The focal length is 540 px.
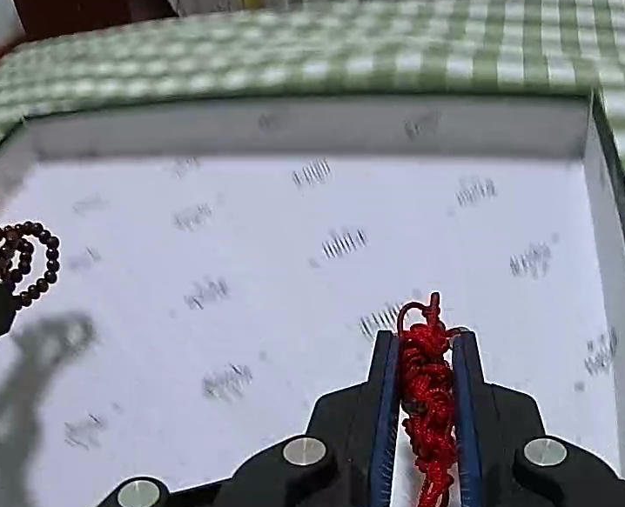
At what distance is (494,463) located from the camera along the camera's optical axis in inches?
2.77

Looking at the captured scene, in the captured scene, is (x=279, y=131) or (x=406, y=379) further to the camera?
(x=279, y=131)

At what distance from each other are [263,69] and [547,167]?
0.20 m

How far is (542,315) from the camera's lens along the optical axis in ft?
0.56

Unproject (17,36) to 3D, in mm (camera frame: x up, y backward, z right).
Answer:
(952, -2104, -1442)

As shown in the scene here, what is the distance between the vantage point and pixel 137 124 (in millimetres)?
278

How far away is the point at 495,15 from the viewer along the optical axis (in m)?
0.37

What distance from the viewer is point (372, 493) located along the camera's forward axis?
0.07 metres

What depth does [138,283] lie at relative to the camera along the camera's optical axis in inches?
8.87

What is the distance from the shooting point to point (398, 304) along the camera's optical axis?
0.19 metres

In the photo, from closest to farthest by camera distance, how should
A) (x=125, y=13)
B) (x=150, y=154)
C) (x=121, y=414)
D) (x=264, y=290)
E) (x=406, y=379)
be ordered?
1. (x=406, y=379)
2. (x=121, y=414)
3. (x=264, y=290)
4. (x=150, y=154)
5. (x=125, y=13)

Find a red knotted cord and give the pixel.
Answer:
(427, 404)

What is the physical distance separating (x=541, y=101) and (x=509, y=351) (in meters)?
0.11

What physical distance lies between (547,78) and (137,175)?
0.23m

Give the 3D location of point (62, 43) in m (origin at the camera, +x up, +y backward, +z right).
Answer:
(0.242, -0.569, -0.317)

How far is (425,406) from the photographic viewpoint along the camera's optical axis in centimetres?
10.6

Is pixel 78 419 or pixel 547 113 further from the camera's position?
pixel 547 113

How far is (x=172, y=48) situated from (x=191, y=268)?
257 millimetres
